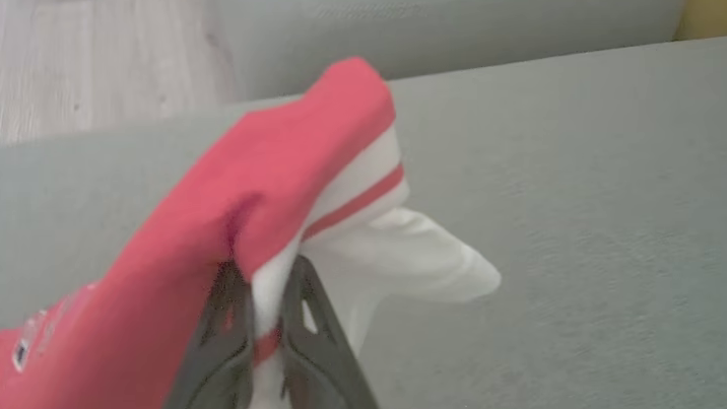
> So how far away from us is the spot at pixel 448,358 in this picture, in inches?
11.9 inches
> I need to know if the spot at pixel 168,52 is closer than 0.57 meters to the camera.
No
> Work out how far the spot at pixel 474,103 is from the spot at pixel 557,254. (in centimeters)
15.4 centimeters
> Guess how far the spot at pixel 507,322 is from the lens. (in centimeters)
32.1 centimeters
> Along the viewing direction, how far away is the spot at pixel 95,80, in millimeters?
887 millimeters
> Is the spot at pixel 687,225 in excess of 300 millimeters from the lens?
Yes
